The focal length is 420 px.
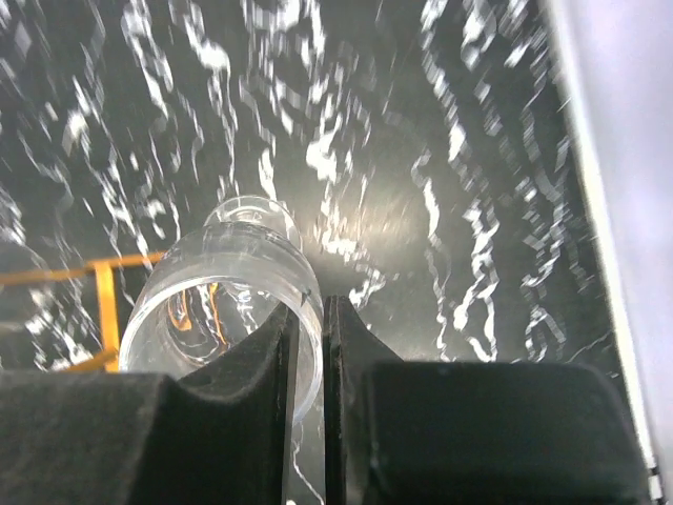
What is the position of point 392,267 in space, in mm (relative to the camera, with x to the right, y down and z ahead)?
(51, 10, 381)

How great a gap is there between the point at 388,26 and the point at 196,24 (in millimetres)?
180

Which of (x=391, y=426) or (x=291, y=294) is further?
(x=291, y=294)

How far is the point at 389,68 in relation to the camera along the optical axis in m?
0.38

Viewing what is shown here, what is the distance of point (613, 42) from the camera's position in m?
0.37

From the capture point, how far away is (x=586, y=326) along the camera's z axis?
38.2cm

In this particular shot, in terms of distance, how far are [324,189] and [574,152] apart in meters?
0.24

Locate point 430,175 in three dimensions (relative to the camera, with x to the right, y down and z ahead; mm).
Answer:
(86, -75, 382)

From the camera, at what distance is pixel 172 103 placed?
15.00 inches

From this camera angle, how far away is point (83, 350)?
377 mm

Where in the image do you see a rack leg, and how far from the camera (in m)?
(105,288), 0.330 m

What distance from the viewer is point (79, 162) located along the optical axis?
0.38 meters

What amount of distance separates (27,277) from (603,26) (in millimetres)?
575

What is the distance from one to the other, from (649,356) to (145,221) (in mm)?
478

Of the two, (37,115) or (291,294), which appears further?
(37,115)

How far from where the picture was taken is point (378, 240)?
14.99 inches

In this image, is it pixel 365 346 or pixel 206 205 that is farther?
pixel 206 205

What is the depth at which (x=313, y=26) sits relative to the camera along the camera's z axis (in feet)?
1.26
